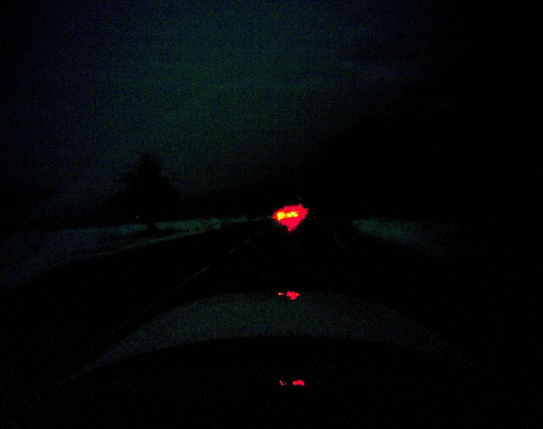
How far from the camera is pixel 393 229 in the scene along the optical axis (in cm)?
1407

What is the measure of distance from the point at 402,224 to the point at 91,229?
758 inches

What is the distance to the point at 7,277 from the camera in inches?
176

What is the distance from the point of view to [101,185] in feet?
25.8

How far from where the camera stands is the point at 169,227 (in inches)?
807

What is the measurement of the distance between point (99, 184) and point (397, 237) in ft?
50.0

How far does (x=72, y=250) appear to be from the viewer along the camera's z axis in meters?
9.10

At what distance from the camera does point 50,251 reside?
8.85 m

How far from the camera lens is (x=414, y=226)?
14089 mm

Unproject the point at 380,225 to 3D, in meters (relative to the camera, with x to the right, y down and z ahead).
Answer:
(9.40, 1.07, 18.08)

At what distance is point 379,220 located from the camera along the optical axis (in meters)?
23.9

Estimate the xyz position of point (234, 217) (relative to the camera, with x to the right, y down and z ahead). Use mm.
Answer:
(-6860, 778, 34327)

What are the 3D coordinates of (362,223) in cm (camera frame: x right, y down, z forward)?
(1024, 114, 2399)

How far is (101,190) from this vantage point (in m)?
7.90
